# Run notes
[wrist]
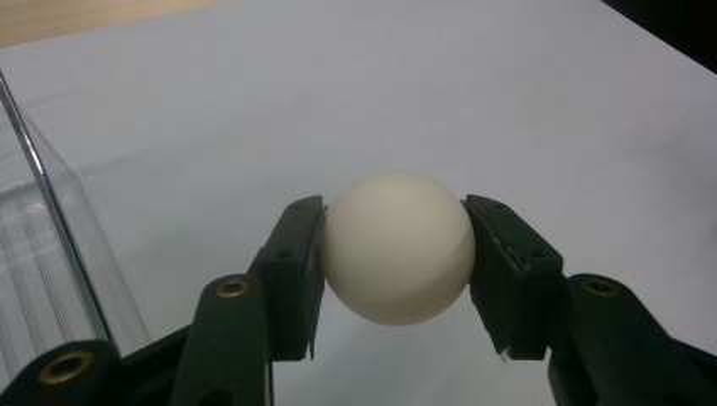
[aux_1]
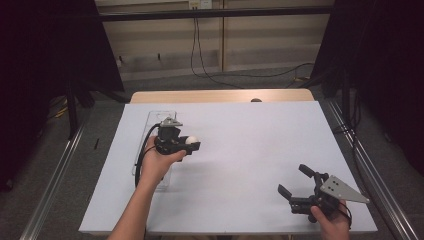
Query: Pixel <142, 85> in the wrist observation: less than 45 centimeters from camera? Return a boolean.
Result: True
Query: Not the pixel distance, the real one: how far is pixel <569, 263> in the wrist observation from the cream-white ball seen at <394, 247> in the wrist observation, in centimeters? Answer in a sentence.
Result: In the real scene, pixel <569, 263> in the wrist observation and the cream-white ball seen at <394, 247> in the wrist observation are separated by 21 centimeters, point to point.
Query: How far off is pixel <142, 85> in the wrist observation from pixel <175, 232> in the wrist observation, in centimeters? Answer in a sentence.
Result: In the real scene, pixel <175, 232> in the wrist observation and pixel <142, 85> in the wrist observation are separated by 12 centimeters, point to point.
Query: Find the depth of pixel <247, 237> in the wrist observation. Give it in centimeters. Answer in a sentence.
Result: The distance between the lens and pixel <247, 237> in the wrist observation is 21 centimeters.
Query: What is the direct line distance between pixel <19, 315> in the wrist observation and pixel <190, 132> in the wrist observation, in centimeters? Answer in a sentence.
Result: A string stretched from pixel <19, 315> in the wrist observation to pixel <190, 132> in the wrist observation would measure 13 centimeters.
